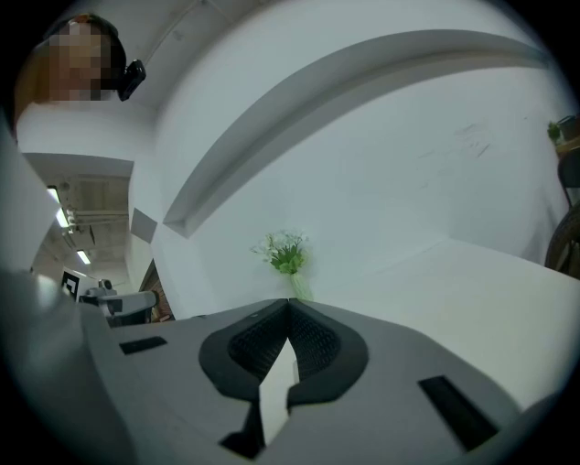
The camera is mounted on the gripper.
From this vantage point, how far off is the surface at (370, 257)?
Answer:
I'd say 43.9 cm.
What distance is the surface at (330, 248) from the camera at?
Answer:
49.7 cm, roughly.
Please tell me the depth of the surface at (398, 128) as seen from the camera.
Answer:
It's 34.7 cm away.
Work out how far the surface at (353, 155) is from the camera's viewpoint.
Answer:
The depth is 43.1 cm.
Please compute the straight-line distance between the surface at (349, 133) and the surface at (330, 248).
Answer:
About 44.2 cm apart.
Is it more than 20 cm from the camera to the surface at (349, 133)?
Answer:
yes
